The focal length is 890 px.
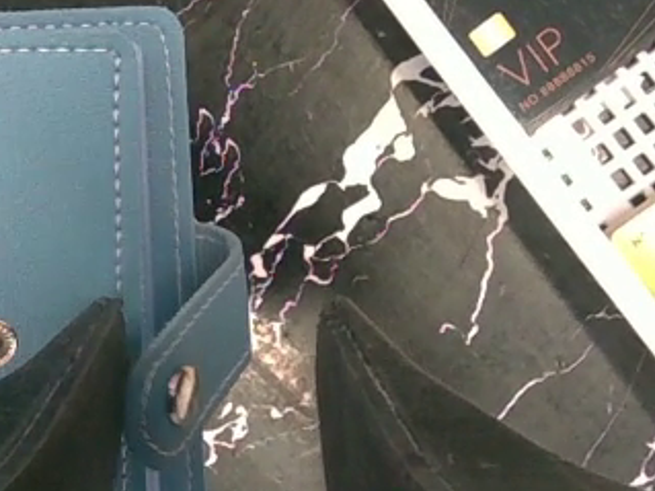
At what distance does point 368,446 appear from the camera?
93 mm

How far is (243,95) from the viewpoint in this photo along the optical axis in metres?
0.28

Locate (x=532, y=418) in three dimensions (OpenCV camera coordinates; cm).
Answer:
(6.3, 5.4, 29.1)

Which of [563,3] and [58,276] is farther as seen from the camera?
[563,3]

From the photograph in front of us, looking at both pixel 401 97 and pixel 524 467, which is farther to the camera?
pixel 401 97

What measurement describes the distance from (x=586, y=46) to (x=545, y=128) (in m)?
0.03

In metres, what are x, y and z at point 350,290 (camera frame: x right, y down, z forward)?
(0.006, 0.014, 0.289)

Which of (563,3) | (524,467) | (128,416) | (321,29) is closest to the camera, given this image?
(524,467)

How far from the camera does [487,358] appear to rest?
0.950ft

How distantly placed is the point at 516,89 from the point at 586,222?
45 millimetres

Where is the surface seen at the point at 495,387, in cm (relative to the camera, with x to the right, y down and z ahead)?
(5.2, 4.4, 29.1)

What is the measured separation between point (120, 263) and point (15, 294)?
0.02m

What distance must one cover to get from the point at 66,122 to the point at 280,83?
0.477 ft

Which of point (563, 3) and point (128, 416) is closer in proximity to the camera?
point (128, 416)

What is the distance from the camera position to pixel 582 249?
0.24 m

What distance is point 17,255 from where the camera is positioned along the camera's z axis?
146 millimetres

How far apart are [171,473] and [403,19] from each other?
0.14 metres

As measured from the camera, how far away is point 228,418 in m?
0.30

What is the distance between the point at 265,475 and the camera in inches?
11.70

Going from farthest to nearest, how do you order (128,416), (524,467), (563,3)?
(563,3)
(128,416)
(524,467)

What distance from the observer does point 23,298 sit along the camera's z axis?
148 millimetres

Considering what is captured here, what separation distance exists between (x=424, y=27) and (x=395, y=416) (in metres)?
0.16

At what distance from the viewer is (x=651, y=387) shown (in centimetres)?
28.9
